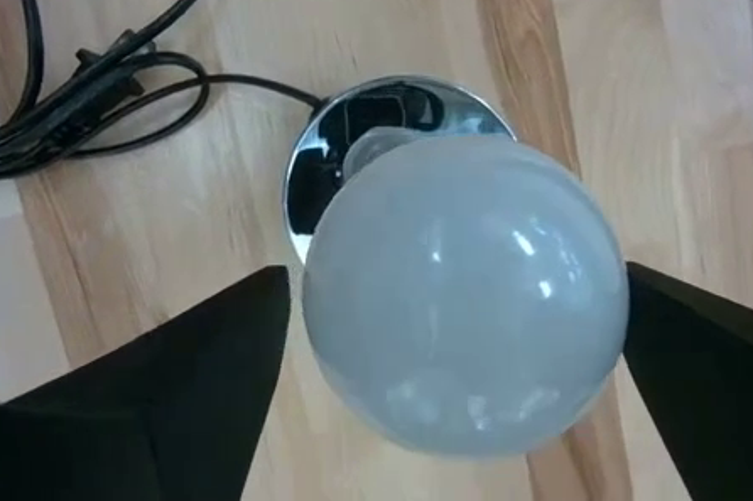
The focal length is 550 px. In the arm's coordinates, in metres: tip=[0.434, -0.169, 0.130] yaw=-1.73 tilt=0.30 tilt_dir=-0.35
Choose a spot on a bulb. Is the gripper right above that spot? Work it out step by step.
Bulb: pixel (465, 301)
Going straight down, the gripper lands at: (464, 288)
Gap right in the picture ≈ -0.004 m
Gap up in the picture ≈ 0.003 m
Picture right, in the arm's axes = (cos(yaw), sin(yaw)) = (cos(-1.73), sin(-1.73)) = (-0.159, -0.987)
Picture up, in the arm's axes = (-sin(yaw), cos(yaw)) = (0.987, -0.159)
Move = gap right * picture right + gap up * picture up = -0.004 * (-0.159, -0.987) + 0.003 * (0.987, -0.159) = (0.004, 0.003) m
New position = tip + move = (0.434, -0.169) + (0.004, 0.003) = (0.438, -0.166) m
Length of the move = sqrt(0.004^2 + 0.003^2) = 0.005 m
Lined up (within 0.02 m)? 0.005 < 0.02, so yes
